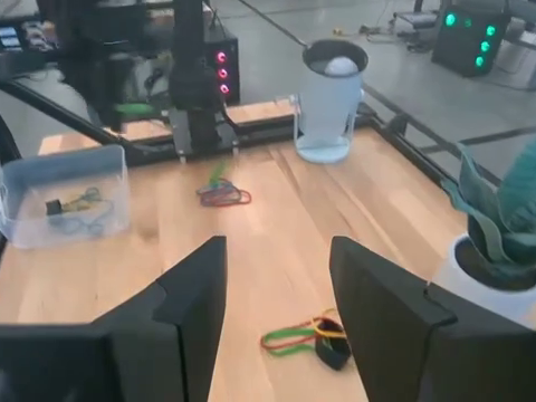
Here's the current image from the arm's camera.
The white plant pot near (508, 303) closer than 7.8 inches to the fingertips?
No
